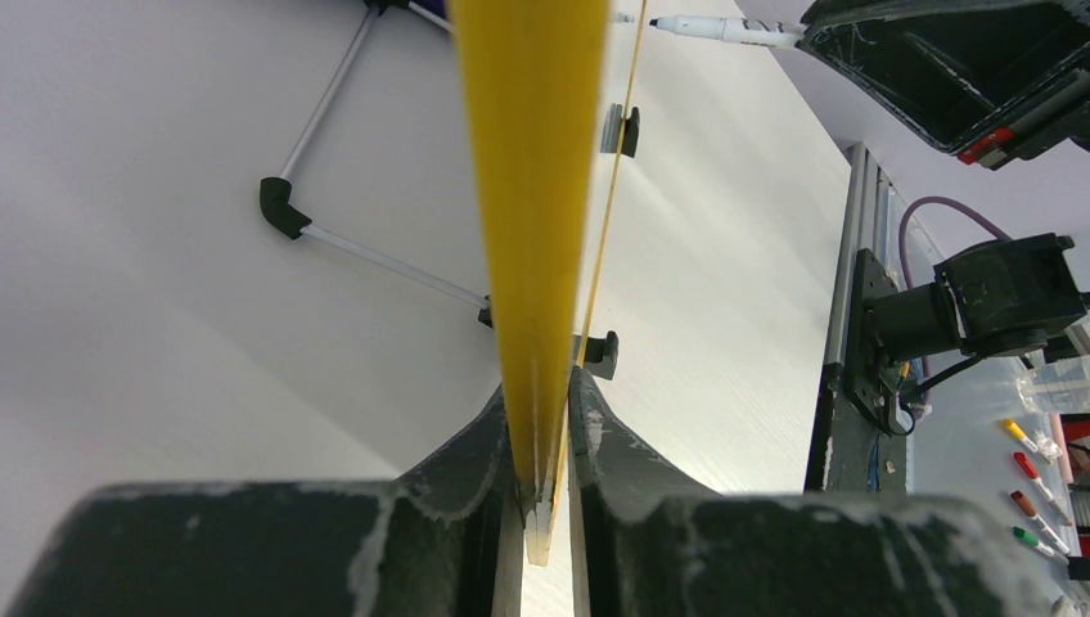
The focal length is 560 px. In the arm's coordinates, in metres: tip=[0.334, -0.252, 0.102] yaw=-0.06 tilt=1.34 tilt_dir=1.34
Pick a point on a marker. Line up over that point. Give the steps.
Marker: pixel (720, 28)
Spot straight below the gripper: (411, 436)
Offset right in the picture: about 0.078 m
Offset up in the picture: about 0.164 m
Picture right, in the arm's axes = (cos(yaw), sin(yaw)) = (cos(-0.06), sin(-0.06)) = (0.998, -0.060)
Picture up, in the arm's axes = (-sin(yaw), cos(yaw)) = (0.060, 0.998)
Move = offset right * picture right + offset up * picture up = 0.078 * (0.998, -0.060) + 0.164 * (0.060, 0.998) = (0.088, 0.159) m
Target = tip + move = (0.334, -0.252) + (0.088, 0.159) = (0.422, -0.093) m
Length of the move = sqrt(0.088^2 + 0.159^2) = 0.182 m
Lined up to begin with (within 0.02 m)? 0.182 >= 0.02, so no
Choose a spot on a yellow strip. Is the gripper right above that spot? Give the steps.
Yellow strip: pixel (531, 44)
Spot straight below the gripper: (411, 436)
Offset right in the picture: about -0.066 m (as if seen from straight overhead; perspective puts the point's pixel right of the landing spot)
Offset up in the picture: about -0.010 m (as if seen from straight overhead; perspective puts the point's pixel above the landing spot)
Picture right, in the arm's axes = (cos(yaw), sin(yaw)) = (cos(-0.06), sin(-0.06)) = (0.998, -0.060)
Picture up, in the arm's axes = (-sin(yaw), cos(yaw)) = (0.060, 0.998)
Move = offset right * picture right + offset up * picture up = -0.066 * (0.998, -0.060) + (-0.010) * (0.060, 0.998) = (-0.066, -0.006) m
Target = tip + move = (0.334, -0.252) + (-0.066, -0.006) = (0.268, -0.258) m
Length of the move = sqrt((-0.066)^2 + (-0.006)^2) = 0.066 m
Lined up (within 0.02 m)? 0.066 >= 0.02, so no
